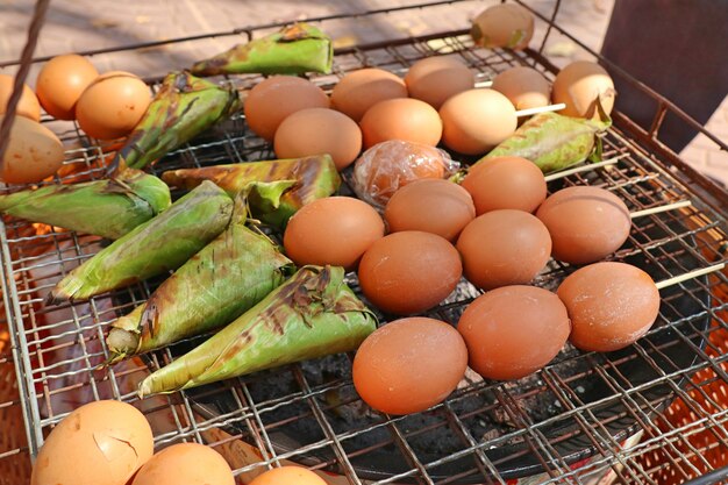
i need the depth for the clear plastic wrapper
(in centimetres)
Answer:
60.0 cm
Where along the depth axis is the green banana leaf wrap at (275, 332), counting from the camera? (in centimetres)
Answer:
50.7 cm
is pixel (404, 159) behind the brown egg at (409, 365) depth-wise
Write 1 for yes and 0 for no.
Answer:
1
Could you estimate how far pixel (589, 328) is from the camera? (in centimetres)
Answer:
52.2 cm
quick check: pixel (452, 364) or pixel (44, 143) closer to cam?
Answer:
pixel (452, 364)
